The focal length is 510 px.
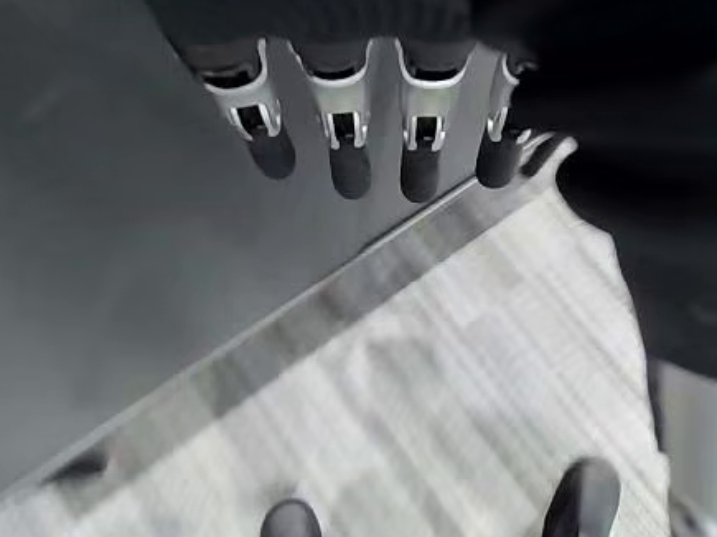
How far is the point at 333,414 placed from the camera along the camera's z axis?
24.45 inches

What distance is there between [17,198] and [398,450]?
50.5cm

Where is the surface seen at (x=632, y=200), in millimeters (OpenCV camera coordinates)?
(34, -9, 62)

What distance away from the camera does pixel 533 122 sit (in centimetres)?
7.1

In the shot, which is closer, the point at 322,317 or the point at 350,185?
the point at 350,185

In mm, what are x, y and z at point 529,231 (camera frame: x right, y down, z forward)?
(236, -51, 691)

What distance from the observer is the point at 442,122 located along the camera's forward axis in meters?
0.155

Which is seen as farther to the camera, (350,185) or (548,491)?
(548,491)

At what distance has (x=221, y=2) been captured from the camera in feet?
0.292

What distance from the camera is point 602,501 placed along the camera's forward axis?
0.579m

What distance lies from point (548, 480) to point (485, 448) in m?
0.082

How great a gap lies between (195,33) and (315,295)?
0.570 m

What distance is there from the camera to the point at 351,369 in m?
0.637

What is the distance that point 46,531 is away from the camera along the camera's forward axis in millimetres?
591

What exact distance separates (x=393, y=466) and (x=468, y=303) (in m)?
0.222

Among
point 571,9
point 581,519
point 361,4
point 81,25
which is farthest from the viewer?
point 581,519

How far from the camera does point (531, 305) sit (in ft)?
2.159

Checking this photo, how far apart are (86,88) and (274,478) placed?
1.700ft

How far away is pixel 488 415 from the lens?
0.618 metres

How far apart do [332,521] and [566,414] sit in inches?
12.10

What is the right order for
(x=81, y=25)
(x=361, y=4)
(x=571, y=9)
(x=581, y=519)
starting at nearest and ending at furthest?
(x=571, y=9)
(x=361, y=4)
(x=81, y=25)
(x=581, y=519)

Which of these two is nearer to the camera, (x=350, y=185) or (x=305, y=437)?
(x=350, y=185)

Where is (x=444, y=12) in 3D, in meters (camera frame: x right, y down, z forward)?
(0.013, -0.039, 0.078)
